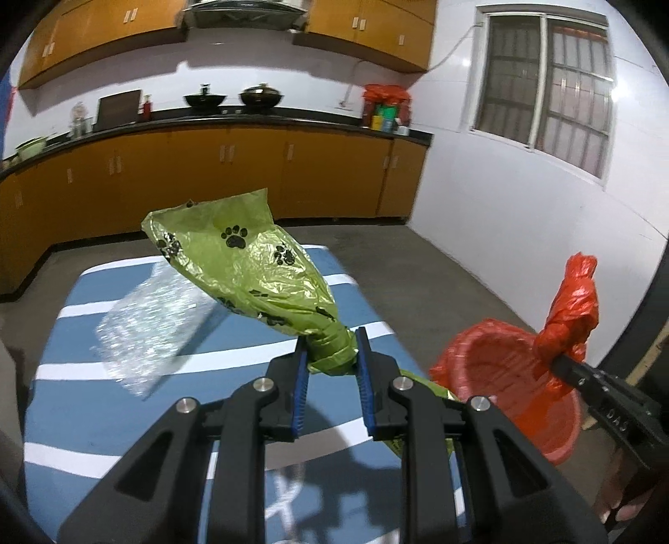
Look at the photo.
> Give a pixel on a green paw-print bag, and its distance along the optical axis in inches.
x=247, y=276, 4.0in
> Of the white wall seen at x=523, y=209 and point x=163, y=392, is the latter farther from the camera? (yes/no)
No
